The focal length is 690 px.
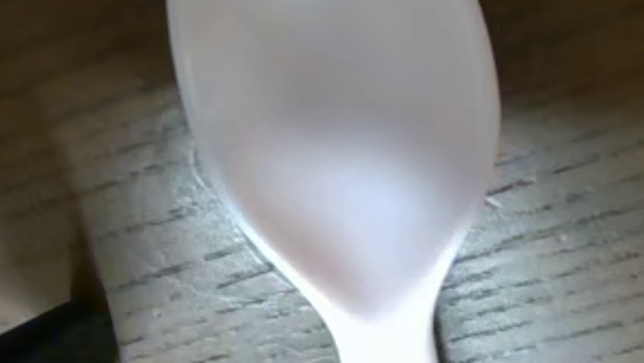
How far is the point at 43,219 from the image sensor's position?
0.095 meters

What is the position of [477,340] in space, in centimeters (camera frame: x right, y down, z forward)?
(2.3, 2.3, 10.0)

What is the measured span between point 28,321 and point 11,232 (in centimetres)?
1.2

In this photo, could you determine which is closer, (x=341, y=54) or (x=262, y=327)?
(x=341, y=54)

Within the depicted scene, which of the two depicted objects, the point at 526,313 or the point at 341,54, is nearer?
the point at 341,54

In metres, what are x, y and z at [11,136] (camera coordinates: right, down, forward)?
(-0.037, -0.006, 0.089)

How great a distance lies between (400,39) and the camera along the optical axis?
7.4cm

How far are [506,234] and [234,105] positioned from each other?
0.039 metres

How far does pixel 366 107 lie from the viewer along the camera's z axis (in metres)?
0.078

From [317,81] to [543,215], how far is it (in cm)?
3.5

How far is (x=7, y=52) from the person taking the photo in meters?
0.083

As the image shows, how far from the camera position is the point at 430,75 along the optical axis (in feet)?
0.250

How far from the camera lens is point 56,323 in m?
0.097

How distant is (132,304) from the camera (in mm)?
102

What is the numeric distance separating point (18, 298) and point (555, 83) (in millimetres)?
77

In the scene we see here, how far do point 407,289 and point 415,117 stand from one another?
25 millimetres

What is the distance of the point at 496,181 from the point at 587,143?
0.48 inches

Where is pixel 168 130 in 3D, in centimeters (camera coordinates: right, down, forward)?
(-1.8, -0.6, 8.6)

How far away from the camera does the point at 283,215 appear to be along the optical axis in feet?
0.281

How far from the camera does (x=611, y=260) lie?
0.296 ft
